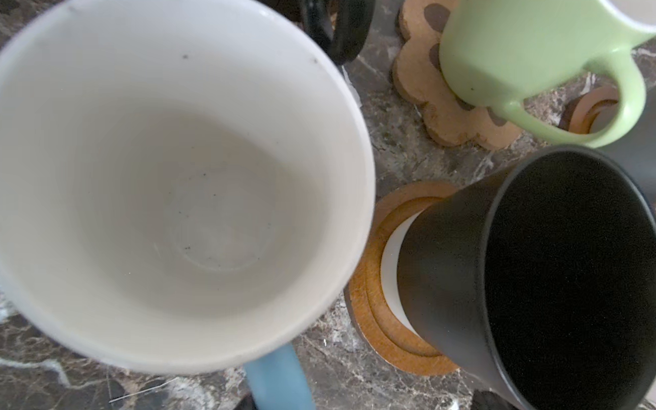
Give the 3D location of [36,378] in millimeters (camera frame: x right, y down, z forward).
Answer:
(-126, 71, 161)

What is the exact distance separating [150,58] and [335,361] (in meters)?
0.159

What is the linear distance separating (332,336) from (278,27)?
154mm

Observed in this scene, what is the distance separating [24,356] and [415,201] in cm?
20.0

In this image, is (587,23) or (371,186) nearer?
(371,186)

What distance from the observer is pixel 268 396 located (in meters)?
0.084

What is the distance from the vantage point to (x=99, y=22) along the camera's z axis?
0.263 feet

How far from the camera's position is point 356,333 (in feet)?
0.634

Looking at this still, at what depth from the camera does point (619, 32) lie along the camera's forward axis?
5.03 inches

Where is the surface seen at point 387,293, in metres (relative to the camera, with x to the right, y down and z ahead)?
(0.034, 0.046, 0.183)

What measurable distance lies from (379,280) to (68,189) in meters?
0.143

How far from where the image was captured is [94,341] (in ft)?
0.238

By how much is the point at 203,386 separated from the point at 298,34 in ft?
0.531

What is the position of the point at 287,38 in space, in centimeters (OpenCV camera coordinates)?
(-0.9, -3.7, 8.4)

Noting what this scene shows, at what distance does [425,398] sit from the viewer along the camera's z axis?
0.197 meters

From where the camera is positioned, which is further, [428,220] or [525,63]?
[525,63]

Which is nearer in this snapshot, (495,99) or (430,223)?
(430,223)

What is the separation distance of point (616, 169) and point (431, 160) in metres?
0.115

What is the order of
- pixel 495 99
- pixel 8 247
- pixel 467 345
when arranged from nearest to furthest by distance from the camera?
pixel 8 247, pixel 467 345, pixel 495 99

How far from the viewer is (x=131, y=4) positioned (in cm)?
8.0

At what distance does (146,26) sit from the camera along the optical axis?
3.32 inches

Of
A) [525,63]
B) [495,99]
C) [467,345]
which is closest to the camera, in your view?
[467,345]

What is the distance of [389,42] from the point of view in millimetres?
224
